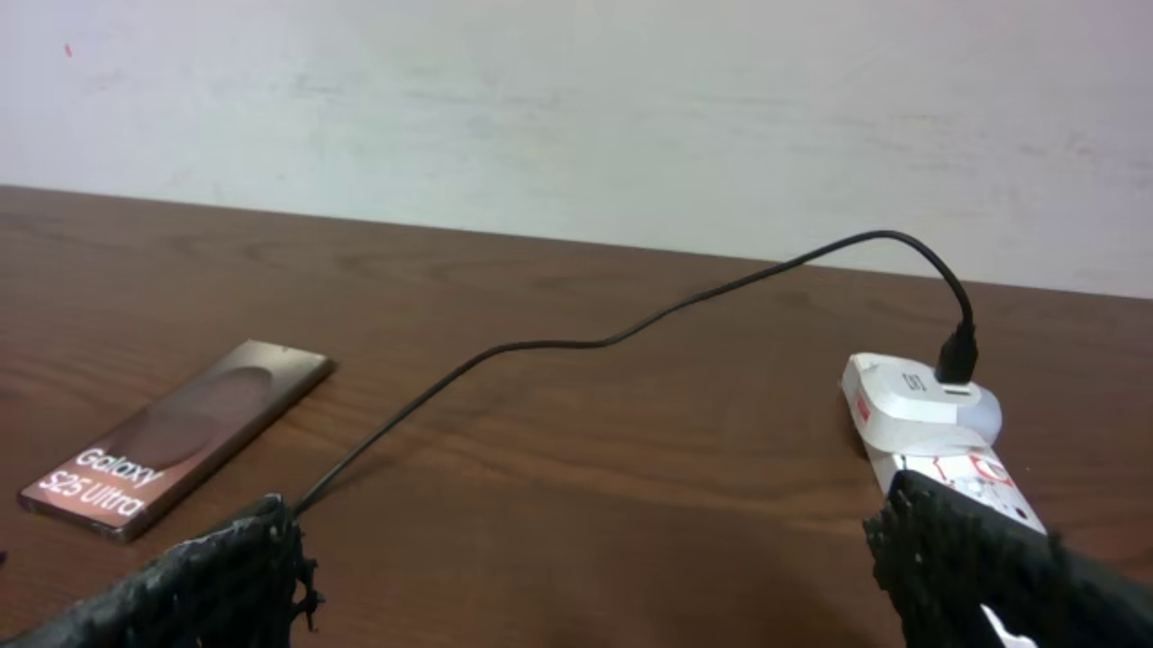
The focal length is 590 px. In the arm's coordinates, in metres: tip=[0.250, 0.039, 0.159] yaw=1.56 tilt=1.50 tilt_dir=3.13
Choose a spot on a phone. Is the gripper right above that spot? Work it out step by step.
Phone: at (114, 488)
Where the gripper would land: below the image
Error right in the image ~ -0.241 m
Error up in the image ~ 0.161 m
Image right, in the arm's axes = (cos(yaw), sin(yaw)) = (cos(1.56), sin(1.56)) = (0.011, 1.000)
Image up, in the arm's axes = (-sin(yaw), cos(yaw)) = (-1.000, 0.011)
Move = error right * image right + error up * image up = -0.241 * (0.011, 1.000) + 0.161 * (-1.000, 0.011) = (-0.164, -0.239) m
Goal = tip + move = (0.250, 0.039) + (-0.164, -0.239) = (0.086, -0.200) m
Distance to move = sqrt((-0.164)**2 + (-0.239)**2) = 0.290 m
Lined up (within 0.02 m)? 0.290 >= 0.02, so no
